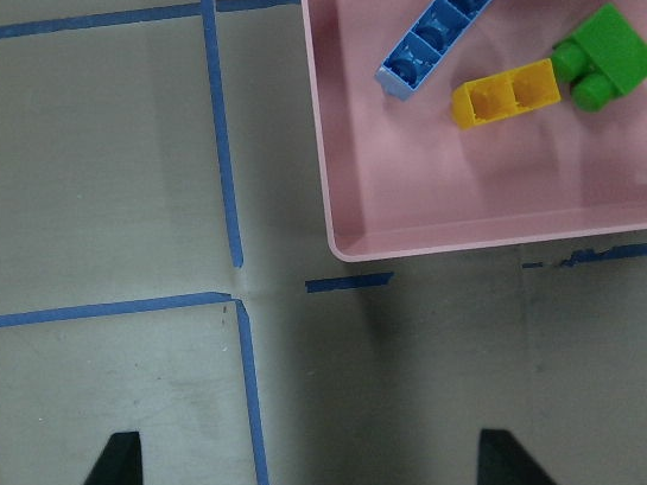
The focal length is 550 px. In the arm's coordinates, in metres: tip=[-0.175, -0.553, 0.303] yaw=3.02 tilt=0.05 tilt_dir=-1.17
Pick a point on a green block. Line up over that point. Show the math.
Green block: pixel (601, 58)
Going straight down, the gripper lands at: (294, 283)
Offset right in the picture ≈ 0.236 m
Offset up in the picture ≈ 0.176 m
Picture right, in the arm's axes = (cos(yaw), sin(yaw)) = (cos(3.02), sin(3.02)) = (-0.993, 0.121)
Picture up, in the arm's axes = (-sin(yaw), cos(yaw)) = (-0.121, -0.993)
Move = offset right × picture right + offset up × picture up = 0.236 × (-0.993, 0.121) + 0.176 × (-0.121, -0.993) = (-0.256, -0.146) m
New position = tip + move = (-0.175, -0.553) + (-0.256, -0.146) = (-0.431, -0.699) m
Length of the move = √((-0.256)² + (-0.146)²) = 0.295 m
Lined up already (within 0.02 m)? 0.295 ≥ 0.02, so no
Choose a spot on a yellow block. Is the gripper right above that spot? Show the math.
Yellow block: pixel (521, 89)
Going straight down, the gripper lands at: (294, 283)
Offset right in the picture ≈ 0.175 m
Offset up in the picture ≈ 0.153 m
Picture right, in the arm's axes = (cos(yaw), sin(yaw)) = (cos(3.02), sin(3.02)) = (-0.993, 0.121)
Picture up, in the arm's axes = (-sin(yaw), cos(yaw)) = (-0.121, -0.993)
Move = offset right × picture right + offset up × picture up = 0.175 × (-0.993, 0.121) + 0.153 × (-0.121, -0.993) = (-0.192, -0.131) m
New position = tip + move = (-0.175, -0.553) + (-0.192, -0.131) = (-0.367, -0.684) m
Length of the move = √((-0.192)² + (-0.131)²) = 0.232 m
Lined up (within 0.02 m)? 0.232 ≥ 0.02, so no
